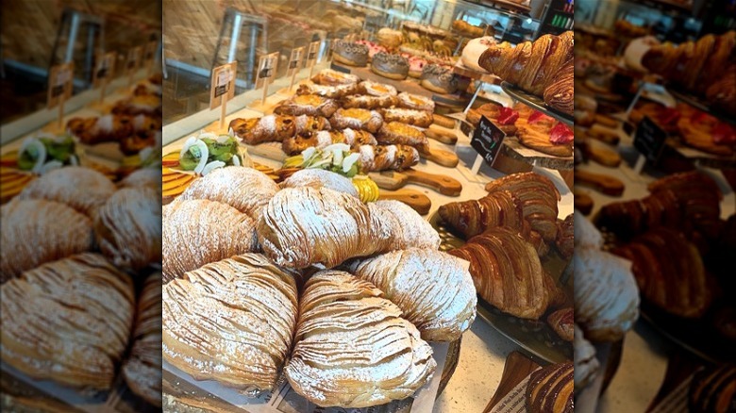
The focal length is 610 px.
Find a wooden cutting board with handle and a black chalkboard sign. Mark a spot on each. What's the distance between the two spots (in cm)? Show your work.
Wooden cutting board with handle: pixel (417, 179), depth ≈ 100.6 cm
Black chalkboard sign: pixel (487, 140), depth ≈ 96.6 cm
Offset across the image ≈ 12.3 cm
Depth offset = 100.6 - 96.6 = 4.0 cm
Total distance = √(offset across the image² + depth offset²) = √(12.3² + 4.0²) = 12.9 cm
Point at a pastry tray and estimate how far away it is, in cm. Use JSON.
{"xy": [516, 325], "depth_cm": 94.7}
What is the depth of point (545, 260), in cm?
89.0
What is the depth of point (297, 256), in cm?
87.9
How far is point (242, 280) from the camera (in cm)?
86.1
